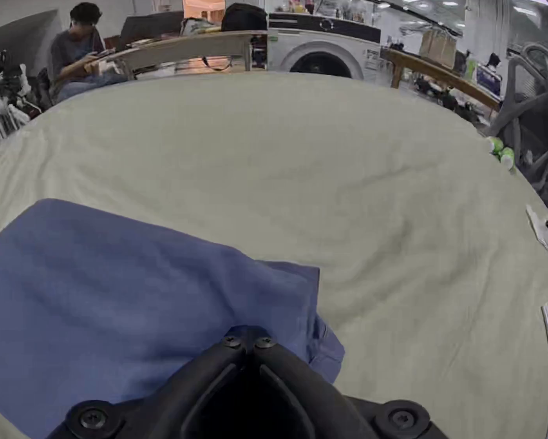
(1) The pale green sheet at (278, 174) vs the spot at pixel (304, 42): is the first one farther from the camera?
Solution: No.
(2) What's the 3D distance the pale green sheet at (278, 174) to the spot at pixel (382, 57), in m? Leave out the unit.
Solution: 1.213
(3) Can you estimate how far the spot at pixel (137, 141) is from the spot at pixel (304, 42), in m? Leave out the unit.
Solution: 1.071
(4) Camera distance of the spot at pixel (258, 133), in m? Leave out the unit.
Solution: 0.281
(5) In terms of distance from the camera, by what margin does the spot at pixel (263, 48) exceed the spot at pixel (137, 141), in m? Leave out the unit.
Solution: 0.704
(6) From the viewpoint of this shot, is the spot at pixel (197, 92) under 1 metre away?
Solution: Yes.
